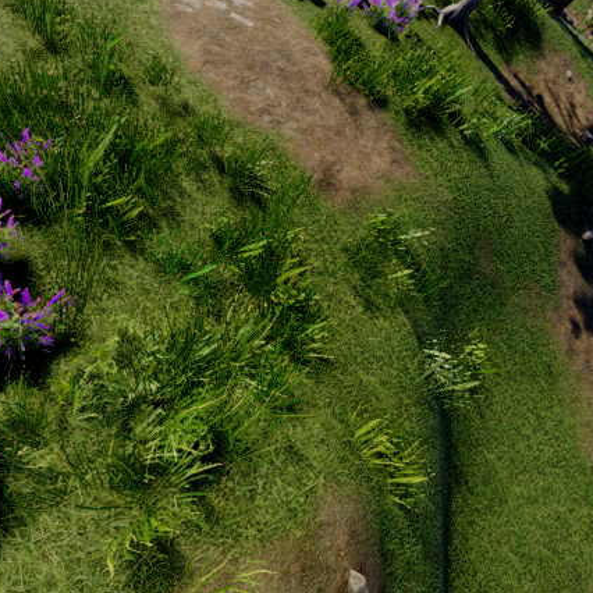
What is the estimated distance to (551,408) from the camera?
750 centimetres

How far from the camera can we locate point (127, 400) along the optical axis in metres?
3.09

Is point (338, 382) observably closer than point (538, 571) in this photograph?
Yes

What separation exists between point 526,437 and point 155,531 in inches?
234

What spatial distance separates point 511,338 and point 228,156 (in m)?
5.28

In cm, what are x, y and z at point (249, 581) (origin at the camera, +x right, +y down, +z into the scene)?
(-30, 173, 281)

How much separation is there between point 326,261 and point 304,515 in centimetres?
251

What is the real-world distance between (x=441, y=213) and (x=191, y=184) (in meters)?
3.68

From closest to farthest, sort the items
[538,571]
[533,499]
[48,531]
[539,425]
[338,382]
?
[48,531] → [338,382] → [538,571] → [533,499] → [539,425]

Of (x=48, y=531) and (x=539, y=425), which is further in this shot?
(x=539, y=425)

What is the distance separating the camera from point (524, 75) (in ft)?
34.5

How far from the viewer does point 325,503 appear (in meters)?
3.33

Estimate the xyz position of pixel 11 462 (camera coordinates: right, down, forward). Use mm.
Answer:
(-1842, 1069, 2742)

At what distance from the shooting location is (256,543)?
9.73 feet

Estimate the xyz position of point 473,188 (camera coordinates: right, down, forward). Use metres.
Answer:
(2.64, -1.66, 7.01)

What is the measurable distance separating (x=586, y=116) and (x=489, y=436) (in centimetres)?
848

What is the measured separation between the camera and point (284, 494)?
10.5 feet

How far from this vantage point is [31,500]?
256cm

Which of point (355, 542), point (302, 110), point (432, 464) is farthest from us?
point (302, 110)

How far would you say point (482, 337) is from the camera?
272 inches

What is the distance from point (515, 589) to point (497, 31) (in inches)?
416

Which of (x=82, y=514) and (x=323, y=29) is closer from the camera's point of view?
(x=82, y=514)

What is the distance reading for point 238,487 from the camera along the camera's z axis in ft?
10.1
